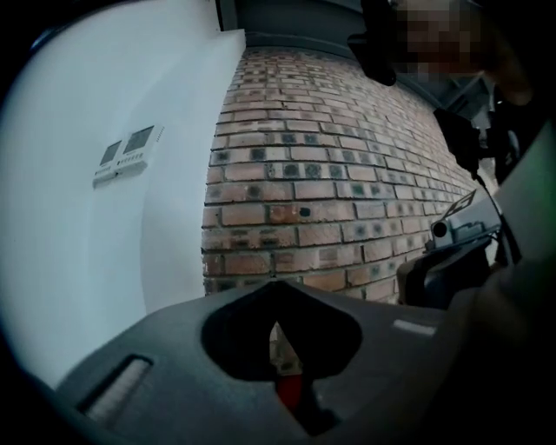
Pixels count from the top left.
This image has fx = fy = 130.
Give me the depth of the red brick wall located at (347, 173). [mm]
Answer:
Approx. 367 mm.
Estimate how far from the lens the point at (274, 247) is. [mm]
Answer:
Approx. 314 mm.
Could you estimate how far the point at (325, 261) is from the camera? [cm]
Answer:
Approx. 31.3 cm.
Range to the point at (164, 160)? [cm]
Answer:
Approx. 17.4 cm.
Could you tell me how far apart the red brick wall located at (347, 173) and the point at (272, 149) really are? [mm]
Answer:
Approx. 242 mm.
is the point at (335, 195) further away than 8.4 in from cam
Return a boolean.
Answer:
True
